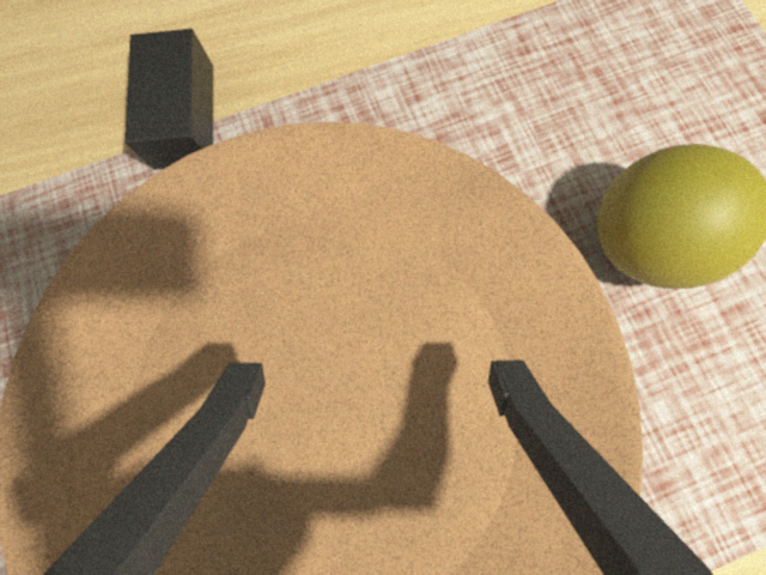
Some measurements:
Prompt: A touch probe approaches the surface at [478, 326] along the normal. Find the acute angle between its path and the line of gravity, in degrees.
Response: 0

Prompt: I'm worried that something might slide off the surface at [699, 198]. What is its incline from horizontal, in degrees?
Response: 23

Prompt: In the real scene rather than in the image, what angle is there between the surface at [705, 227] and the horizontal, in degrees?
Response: 35

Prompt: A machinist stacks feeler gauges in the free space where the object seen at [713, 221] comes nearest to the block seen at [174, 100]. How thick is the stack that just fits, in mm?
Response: 180

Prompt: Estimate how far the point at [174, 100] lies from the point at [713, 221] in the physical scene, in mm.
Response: 221

